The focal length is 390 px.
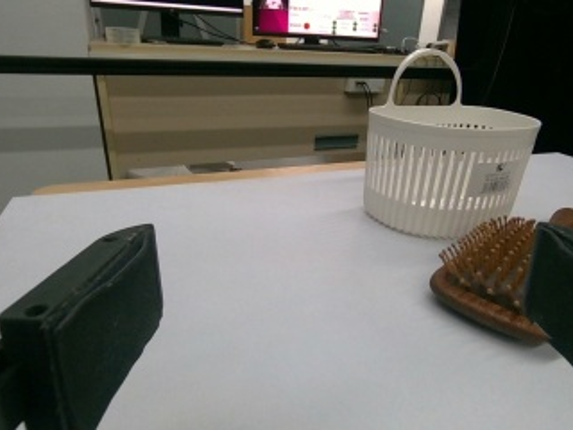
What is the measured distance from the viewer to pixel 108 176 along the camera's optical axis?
1384 millimetres

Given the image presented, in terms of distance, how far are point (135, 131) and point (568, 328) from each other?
58.08 inches

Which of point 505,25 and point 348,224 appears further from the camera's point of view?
point 505,25

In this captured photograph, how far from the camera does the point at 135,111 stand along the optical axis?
1359 mm

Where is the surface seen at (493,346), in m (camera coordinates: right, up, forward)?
(0.121, -0.077, 0.221)

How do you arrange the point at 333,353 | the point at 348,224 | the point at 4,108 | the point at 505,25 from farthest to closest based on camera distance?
the point at 505,25
the point at 4,108
the point at 348,224
the point at 333,353

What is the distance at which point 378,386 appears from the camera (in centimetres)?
19.4

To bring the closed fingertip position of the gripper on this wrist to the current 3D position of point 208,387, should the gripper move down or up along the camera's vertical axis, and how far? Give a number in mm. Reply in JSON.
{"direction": "down", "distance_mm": 77}

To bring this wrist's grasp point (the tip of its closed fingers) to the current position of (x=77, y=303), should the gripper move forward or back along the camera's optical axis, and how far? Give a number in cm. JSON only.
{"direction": "back", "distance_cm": 5.2}

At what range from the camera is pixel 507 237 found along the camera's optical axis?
268mm

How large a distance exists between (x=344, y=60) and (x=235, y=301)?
57.57 inches

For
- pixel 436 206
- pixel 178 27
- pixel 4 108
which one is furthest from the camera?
pixel 178 27

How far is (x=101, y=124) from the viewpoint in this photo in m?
1.317

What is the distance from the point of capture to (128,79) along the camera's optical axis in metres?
1.306

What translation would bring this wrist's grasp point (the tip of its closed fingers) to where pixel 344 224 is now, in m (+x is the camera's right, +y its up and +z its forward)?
(0.042, -0.002, 0.255)

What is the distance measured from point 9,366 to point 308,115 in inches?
62.48

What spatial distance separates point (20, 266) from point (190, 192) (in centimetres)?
18.0

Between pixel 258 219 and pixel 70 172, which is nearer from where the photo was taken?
pixel 258 219

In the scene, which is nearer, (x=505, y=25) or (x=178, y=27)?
(x=505, y=25)

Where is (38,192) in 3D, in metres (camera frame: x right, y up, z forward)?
(-0.291, 0.026, 0.464)

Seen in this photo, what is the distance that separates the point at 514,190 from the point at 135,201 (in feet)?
1.201

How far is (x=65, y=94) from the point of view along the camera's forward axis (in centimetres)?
124.3

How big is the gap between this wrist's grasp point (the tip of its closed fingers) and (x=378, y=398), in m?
0.114

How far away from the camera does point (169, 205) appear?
396mm

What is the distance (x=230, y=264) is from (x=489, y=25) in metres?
1.489

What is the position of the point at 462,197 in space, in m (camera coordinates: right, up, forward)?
(0.150, 0.014, 0.323)

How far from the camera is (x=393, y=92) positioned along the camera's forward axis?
1.225 ft
